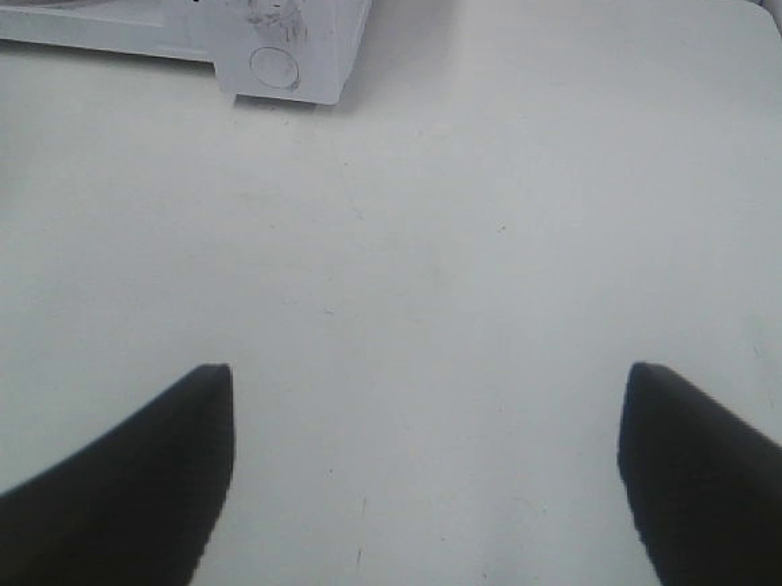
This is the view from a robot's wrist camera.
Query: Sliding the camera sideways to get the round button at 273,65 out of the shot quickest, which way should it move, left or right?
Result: right
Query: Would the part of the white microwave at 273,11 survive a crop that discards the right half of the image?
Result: yes
